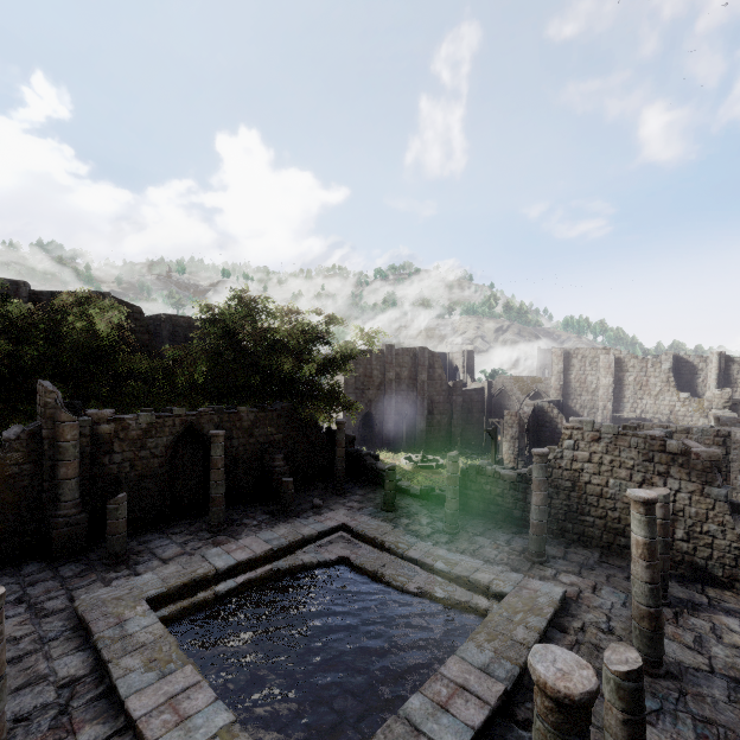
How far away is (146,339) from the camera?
2743 cm

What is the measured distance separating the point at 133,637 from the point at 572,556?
45.7 ft

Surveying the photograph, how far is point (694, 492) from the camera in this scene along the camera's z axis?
12.9 m

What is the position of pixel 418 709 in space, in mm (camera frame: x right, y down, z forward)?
(909, 6446, 7218)

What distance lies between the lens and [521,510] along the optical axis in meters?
16.6

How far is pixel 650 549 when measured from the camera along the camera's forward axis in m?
8.68

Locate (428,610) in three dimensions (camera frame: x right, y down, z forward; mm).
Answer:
(1724, 7072, 11182)

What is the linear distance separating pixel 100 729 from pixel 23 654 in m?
3.56

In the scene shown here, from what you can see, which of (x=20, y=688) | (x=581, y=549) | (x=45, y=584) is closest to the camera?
(x=20, y=688)

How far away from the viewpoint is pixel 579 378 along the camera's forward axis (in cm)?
4366

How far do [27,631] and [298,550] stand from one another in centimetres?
752

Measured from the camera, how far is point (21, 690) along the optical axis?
775cm

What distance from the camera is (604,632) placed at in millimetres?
9939

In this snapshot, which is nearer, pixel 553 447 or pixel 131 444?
pixel 131 444

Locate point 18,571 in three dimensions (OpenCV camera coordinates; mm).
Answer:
(-11199, 6421, 12116)

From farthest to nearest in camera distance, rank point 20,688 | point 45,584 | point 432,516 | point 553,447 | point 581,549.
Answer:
point 432,516 > point 553,447 > point 581,549 > point 45,584 > point 20,688

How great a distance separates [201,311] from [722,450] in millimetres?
29668

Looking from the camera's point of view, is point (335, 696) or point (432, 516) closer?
point (335, 696)

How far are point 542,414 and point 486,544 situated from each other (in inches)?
989

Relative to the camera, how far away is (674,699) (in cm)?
798

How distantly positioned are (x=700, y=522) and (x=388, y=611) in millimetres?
10844

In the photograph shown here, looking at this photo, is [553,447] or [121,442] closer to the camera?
[121,442]

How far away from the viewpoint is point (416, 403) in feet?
150
